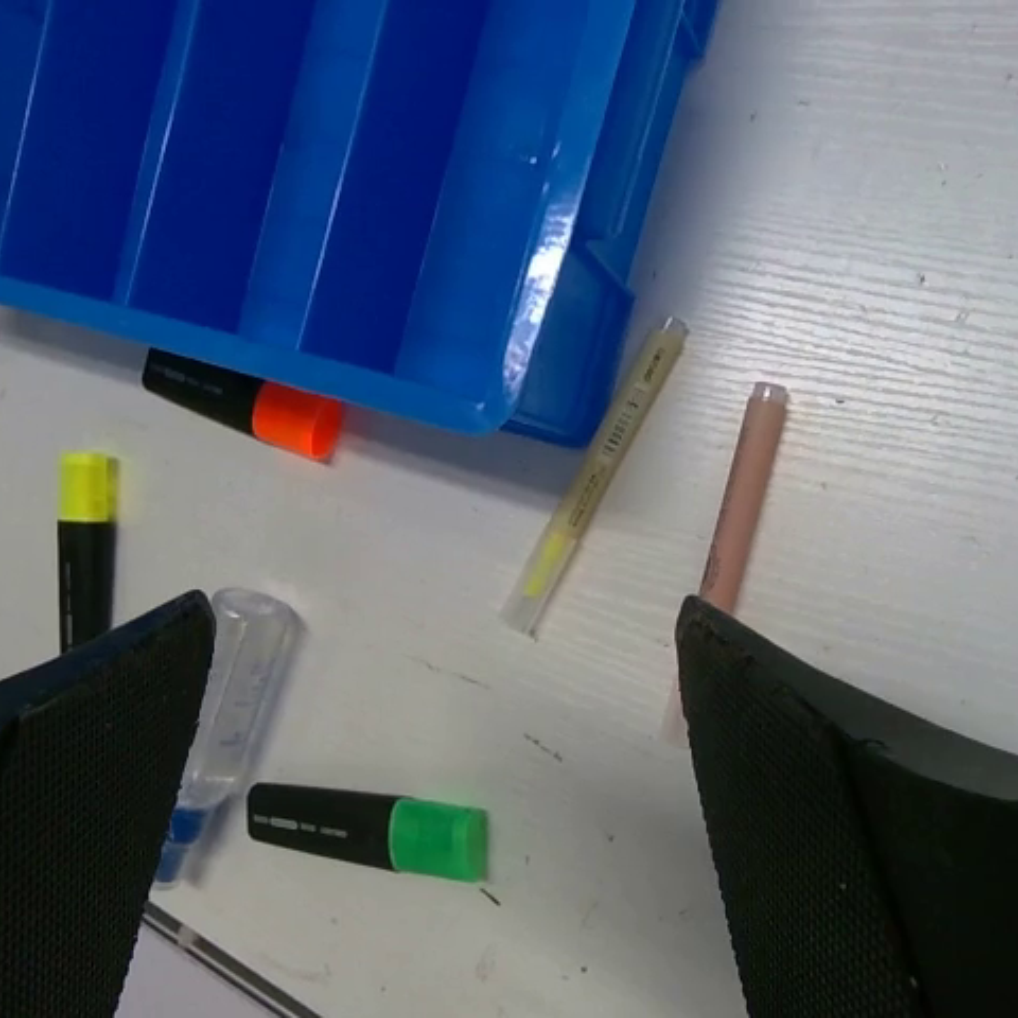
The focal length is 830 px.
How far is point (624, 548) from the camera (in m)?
0.28
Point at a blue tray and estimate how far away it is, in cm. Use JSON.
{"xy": [376, 202], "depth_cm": 28.2}
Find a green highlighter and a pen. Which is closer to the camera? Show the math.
Green highlighter: pixel (384, 832), depth ≈ 30.5 cm
Pen: pixel (88, 497), depth ≈ 38.3 cm
Comparison: 30.5 < 38.3
Closer to the camera: green highlighter
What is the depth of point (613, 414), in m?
0.28
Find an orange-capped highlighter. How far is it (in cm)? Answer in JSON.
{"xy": [300, 423], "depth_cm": 32.7}
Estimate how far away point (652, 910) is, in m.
0.28
